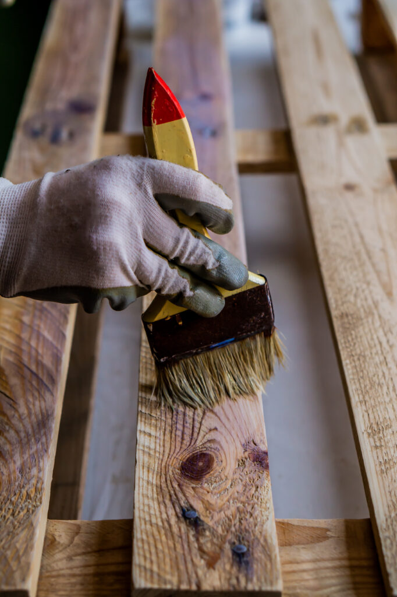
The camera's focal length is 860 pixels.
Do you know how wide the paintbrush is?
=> 9 cm
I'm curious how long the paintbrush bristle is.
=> 10 cm
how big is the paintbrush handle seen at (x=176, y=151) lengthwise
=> 16 cm
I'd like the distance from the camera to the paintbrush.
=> 60 cm
